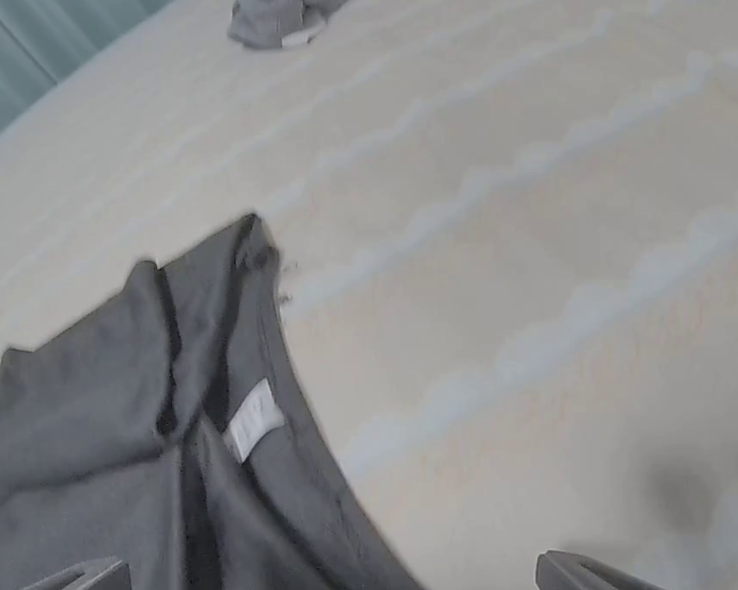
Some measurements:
<question>Compare the depth of the spot at pixel <640, 374> and the spot at pixel <465, 195>; which is closer to the camera?</question>
<answer>Measured from the camera, the closer of the spot at pixel <640, 374> and the spot at pixel <465, 195> is the spot at pixel <640, 374>.</answer>
<question>how about the spot at pixel <64, 417>, is it farther than 120 millimetres from the camera</question>
<answer>yep</answer>
<question>How much distance separates the camera from the spot at pixel <179, 313>? I need it in millimeters.</question>
<answer>The picture puts the spot at pixel <179, 313> at a depth of 204 millimetres.</answer>
<question>The spot at pixel <571, 262> and the spot at pixel <554, 46>: which one is nearer to the camera?</question>
<answer>Of the two, the spot at pixel <571, 262> and the spot at pixel <554, 46>, the one nearest the camera is the spot at pixel <571, 262>.</answer>
<question>Would you say the spot at pixel <474, 382> lies more than 58 millimetres from where the camera is?</question>
<answer>yep</answer>
<question>Straight-line distance, the spot at pixel <571, 262> to the spot at pixel <465, 195>? I need it in millimeters.</question>
<answer>A straight line from the spot at pixel <571, 262> to the spot at pixel <465, 195> would be 59 millimetres long.</answer>
